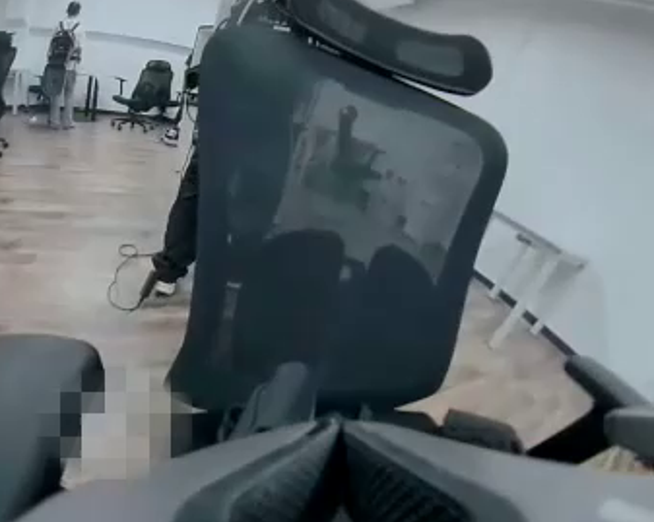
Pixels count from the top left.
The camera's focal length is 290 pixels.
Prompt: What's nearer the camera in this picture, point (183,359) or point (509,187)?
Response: point (183,359)

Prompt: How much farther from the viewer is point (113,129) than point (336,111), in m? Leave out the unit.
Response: 3.21

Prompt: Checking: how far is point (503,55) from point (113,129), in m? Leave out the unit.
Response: 5.09

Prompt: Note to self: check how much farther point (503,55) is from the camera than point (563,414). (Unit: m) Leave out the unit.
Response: 1.15

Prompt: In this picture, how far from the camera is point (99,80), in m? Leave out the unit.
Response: 3.86

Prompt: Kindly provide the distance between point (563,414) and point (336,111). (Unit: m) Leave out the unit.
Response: 1.90

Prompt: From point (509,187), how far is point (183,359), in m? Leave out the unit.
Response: 2.89

